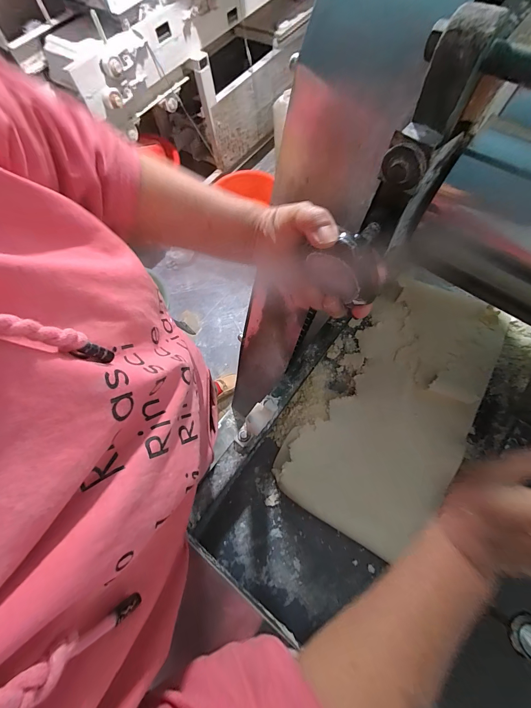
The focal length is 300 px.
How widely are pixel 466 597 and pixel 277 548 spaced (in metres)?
0.33

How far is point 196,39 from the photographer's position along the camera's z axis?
1277 millimetres

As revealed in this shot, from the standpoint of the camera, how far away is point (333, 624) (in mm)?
241

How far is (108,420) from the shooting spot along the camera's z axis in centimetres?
15.7

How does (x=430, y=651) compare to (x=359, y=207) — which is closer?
(x=430, y=651)

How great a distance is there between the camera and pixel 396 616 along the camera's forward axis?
0.739 ft

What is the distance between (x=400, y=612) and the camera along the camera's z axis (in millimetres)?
226

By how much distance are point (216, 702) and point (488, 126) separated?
46.7 centimetres

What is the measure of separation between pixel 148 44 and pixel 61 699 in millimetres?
1722

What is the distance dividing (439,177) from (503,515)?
272 mm

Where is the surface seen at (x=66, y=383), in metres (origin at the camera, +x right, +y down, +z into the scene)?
(-0.094, 0.014, 0.141)

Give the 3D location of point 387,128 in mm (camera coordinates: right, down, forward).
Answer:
(104, -192, 255)

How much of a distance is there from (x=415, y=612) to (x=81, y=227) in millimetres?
360

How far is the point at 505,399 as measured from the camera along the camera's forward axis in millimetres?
547

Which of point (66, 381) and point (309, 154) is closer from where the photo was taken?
point (66, 381)

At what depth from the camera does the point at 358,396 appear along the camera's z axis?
555 mm

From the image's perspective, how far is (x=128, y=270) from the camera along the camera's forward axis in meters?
0.22

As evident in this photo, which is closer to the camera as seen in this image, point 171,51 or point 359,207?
point 359,207

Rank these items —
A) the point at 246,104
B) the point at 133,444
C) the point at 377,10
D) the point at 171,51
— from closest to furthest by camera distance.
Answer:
the point at 133,444
the point at 377,10
the point at 171,51
the point at 246,104

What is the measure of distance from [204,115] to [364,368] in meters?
1.67

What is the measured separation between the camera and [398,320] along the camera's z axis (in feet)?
1.99

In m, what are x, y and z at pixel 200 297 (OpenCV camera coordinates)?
(-0.358, -0.307, 1.644)

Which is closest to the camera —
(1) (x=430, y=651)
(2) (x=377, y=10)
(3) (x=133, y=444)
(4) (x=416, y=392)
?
(3) (x=133, y=444)
